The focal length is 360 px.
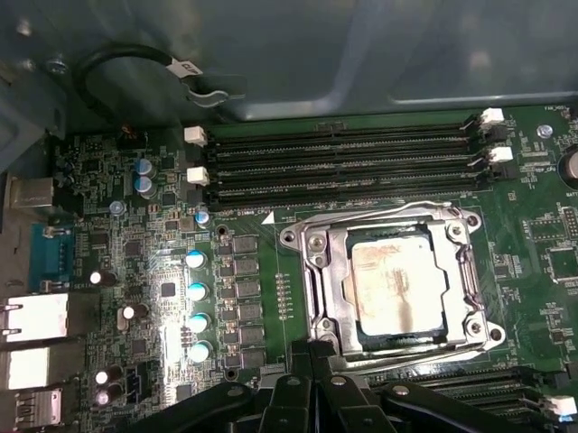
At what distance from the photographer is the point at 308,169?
18.2 centimetres

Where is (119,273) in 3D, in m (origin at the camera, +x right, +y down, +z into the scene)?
(-0.079, 0.025, 0.168)

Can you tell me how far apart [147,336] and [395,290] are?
0.380 ft

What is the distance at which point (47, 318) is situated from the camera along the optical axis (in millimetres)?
135

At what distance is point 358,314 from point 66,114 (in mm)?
152

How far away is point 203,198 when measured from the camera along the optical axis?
6.26 inches

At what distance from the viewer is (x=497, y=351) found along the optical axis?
0.559ft

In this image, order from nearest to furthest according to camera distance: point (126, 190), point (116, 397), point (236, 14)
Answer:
point (236, 14) → point (116, 397) → point (126, 190)

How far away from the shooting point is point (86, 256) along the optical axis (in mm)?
169

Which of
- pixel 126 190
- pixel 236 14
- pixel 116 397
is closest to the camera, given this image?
pixel 236 14

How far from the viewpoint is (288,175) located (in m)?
0.180

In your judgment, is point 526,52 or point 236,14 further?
point 526,52

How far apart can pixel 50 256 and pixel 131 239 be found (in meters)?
0.035

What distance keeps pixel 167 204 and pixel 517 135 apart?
191 millimetres

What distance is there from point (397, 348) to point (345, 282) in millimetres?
38

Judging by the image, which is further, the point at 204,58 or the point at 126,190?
the point at 126,190

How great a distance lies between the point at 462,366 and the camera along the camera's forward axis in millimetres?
167

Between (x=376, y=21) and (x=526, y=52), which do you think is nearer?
(x=376, y=21)

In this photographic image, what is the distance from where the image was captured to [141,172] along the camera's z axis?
17.0cm

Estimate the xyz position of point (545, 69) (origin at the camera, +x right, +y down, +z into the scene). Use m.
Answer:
(0.124, -0.073, 0.169)

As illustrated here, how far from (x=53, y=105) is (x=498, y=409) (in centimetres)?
23.0

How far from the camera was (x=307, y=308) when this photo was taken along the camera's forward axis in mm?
167

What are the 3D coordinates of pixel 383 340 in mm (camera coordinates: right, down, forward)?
(45, 56, 166)
